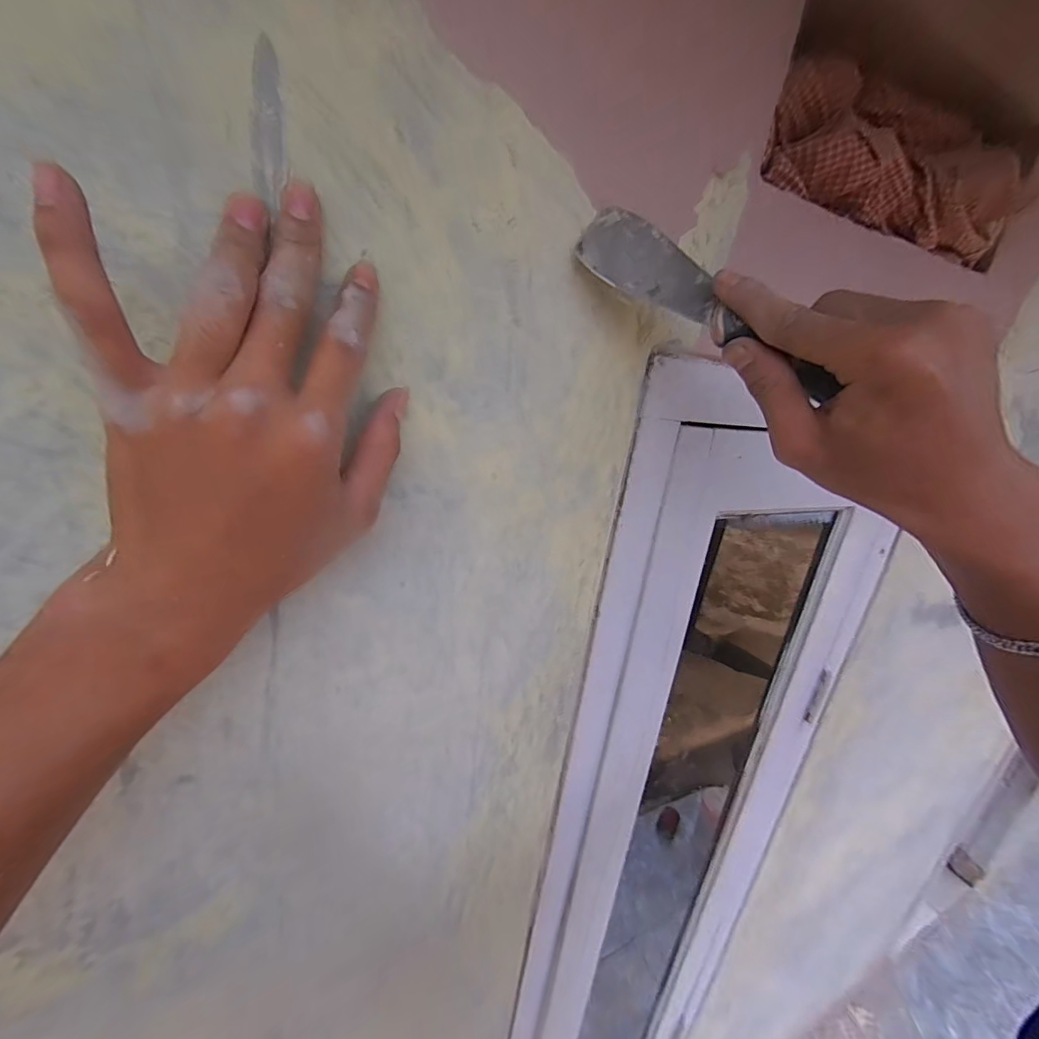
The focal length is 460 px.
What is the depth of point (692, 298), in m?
0.24
